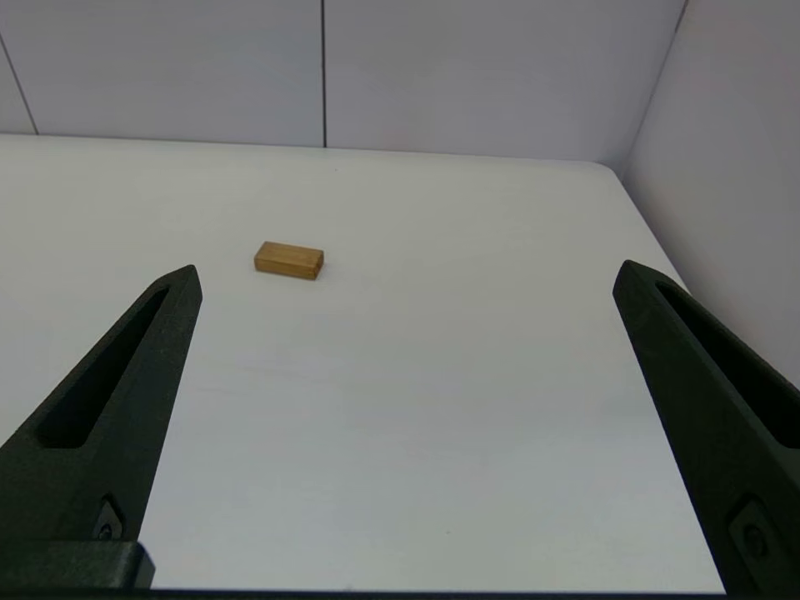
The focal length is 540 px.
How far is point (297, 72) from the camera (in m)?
0.623
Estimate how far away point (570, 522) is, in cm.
31.3
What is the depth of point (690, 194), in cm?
53.4
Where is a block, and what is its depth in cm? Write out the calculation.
Position in the image: (282, 259)
Edges: (255, 254), (321, 265)
Size in the image = √((321 - 255)² + (265 - 254)²) = 67 px
Actual size ≈ 6.2 cm
Distance = focal length × actual size / size in the image = 540 × 6.2 / 67 = 50.0 cm
